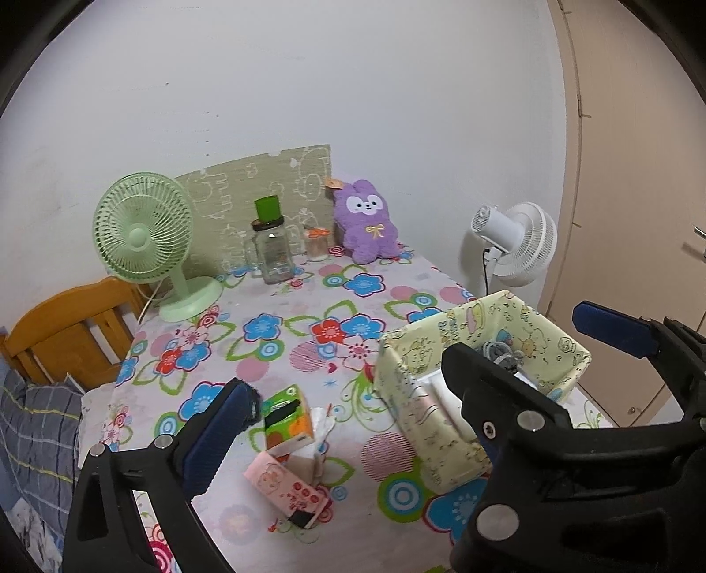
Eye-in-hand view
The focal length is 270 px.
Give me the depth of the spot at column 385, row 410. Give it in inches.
Approx. 12.2 inches
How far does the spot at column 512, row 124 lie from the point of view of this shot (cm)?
Approx. 69.1 centimetres
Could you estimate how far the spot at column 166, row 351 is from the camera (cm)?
Approx. 41.8 centimetres
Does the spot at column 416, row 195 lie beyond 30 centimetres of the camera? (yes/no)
Yes
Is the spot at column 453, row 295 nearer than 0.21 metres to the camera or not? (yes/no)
No
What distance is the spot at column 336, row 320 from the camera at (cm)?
Approx. 46.1 centimetres
